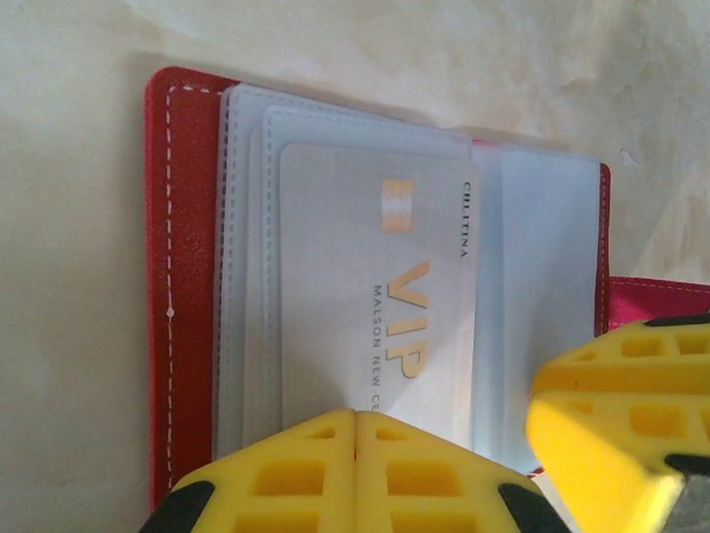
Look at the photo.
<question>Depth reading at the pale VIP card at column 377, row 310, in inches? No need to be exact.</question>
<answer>4 inches.</answer>
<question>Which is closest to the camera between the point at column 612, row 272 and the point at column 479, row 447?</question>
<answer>The point at column 479, row 447.</answer>
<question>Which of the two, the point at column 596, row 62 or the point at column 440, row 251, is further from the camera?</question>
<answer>The point at column 596, row 62.</answer>
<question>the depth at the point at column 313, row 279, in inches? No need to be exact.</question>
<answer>3 inches.</answer>
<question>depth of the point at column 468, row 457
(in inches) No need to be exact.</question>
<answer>3 inches.</answer>
